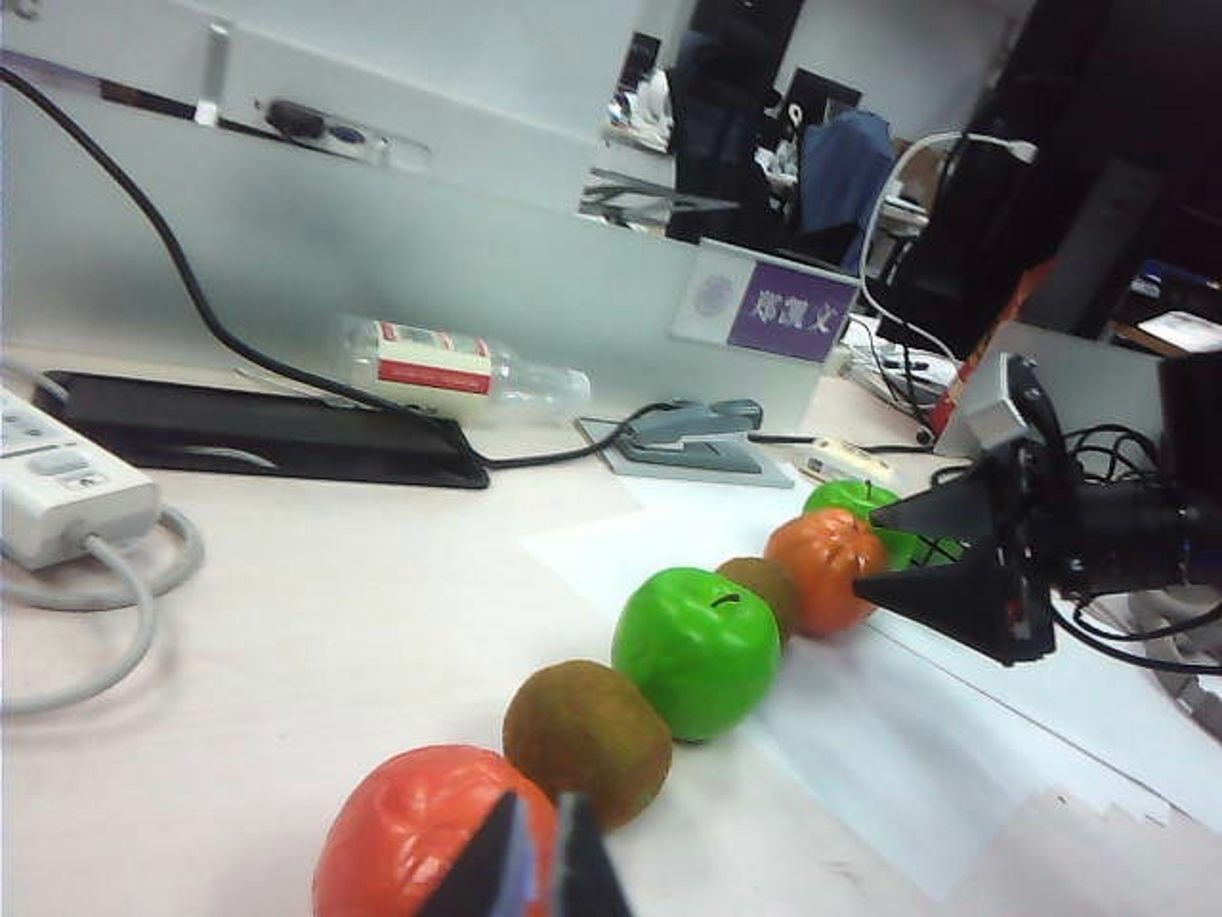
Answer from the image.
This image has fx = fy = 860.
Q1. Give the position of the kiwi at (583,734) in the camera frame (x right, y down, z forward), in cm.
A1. (-1.7, 10.7, 34.0)

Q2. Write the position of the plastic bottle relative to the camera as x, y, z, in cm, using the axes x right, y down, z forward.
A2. (-12.1, -6.1, 62.8)

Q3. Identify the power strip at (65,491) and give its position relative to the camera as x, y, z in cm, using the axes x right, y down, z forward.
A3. (-24.3, 1.3, 37.7)

